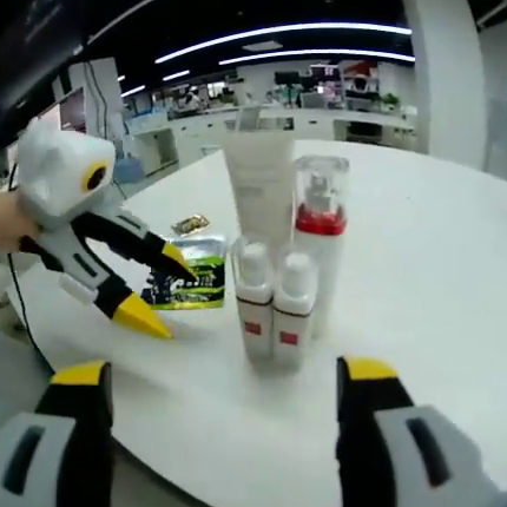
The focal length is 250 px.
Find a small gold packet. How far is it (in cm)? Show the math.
Position in the image: (191, 222)
Endpoints: (173, 230), (207, 219)
Span in the image = √((207 - 173)² + (230 - 219)²) = 36 px
Real span ≈ 6.7 cm
Distance = focal length × real span / span in the image = 250 × 6.7 / 36 = 46.5 cm
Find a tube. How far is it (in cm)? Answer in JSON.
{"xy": [262, 189], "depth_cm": 18.3}
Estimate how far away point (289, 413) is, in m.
0.17
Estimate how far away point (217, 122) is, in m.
2.49
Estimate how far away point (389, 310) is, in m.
0.23
